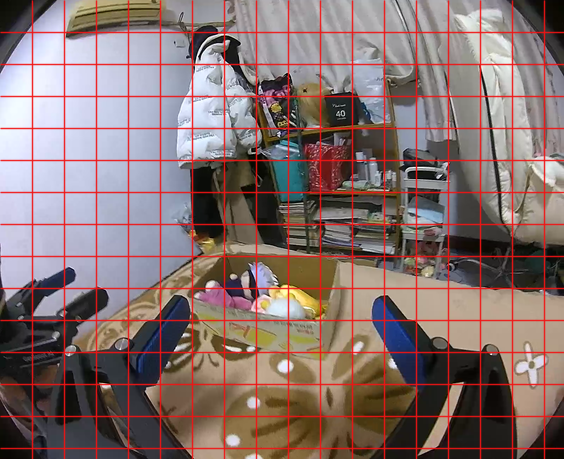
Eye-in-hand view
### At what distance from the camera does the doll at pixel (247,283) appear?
About 40.8 cm

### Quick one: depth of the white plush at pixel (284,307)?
About 30.0 cm

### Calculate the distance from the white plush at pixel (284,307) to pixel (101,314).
About 133.8 cm

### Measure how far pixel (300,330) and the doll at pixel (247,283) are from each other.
About 16.0 cm

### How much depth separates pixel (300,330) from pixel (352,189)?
About 75.4 cm

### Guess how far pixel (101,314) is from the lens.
About 93.2 cm

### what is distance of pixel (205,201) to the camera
About 120.3 cm

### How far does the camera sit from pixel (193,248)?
About 146.4 cm

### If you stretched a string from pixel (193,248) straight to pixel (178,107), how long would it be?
About 101.9 cm

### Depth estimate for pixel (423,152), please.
About 77.3 cm

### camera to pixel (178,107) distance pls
About 119.2 cm

